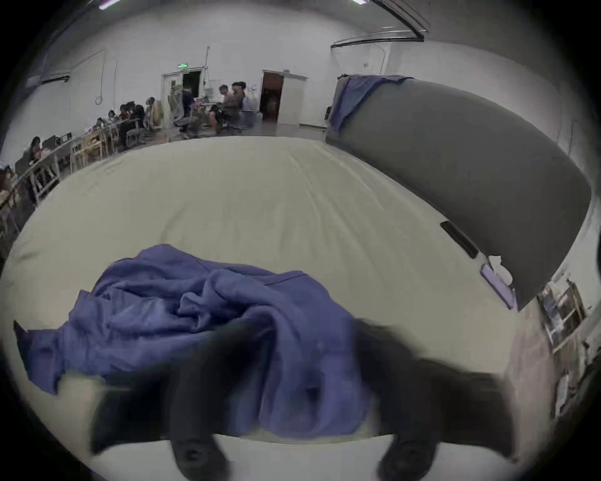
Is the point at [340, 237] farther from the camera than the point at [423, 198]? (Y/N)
N
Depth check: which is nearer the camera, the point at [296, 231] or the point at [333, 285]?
the point at [333, 285]
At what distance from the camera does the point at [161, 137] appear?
approximately 303.8 centimetres
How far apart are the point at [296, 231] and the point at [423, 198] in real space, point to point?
approximately 60.8 centimetres
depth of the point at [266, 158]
approximately 63.1 centimetres
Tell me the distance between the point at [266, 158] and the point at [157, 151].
approximately 62.5 centimetres
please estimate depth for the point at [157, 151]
approximately 64.4 centimetres
